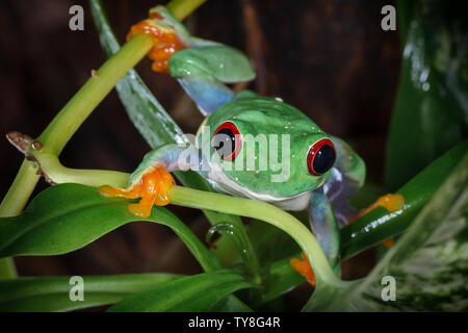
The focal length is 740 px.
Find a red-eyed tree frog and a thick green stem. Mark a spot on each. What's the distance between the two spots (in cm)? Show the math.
Red-eyed tree frog: at (244, 142), depth: about 11.6 cm
Thick green stem: at (206, 203), depth: about 11.2 cm
Gap in the image plane: about 1.1 cm
Depth gap = 11.6 - 11.2 = 0.4 cm
Distance = sqrt(gap in the image plane^2 + depth gap^2) = sqrt(1.1^2 + 0.4^2) = 1.2 cm
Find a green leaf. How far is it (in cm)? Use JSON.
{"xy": [185, 293], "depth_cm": 11.4}
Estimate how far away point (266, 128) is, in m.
0.118
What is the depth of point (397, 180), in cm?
15.7
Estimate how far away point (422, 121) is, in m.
0.155
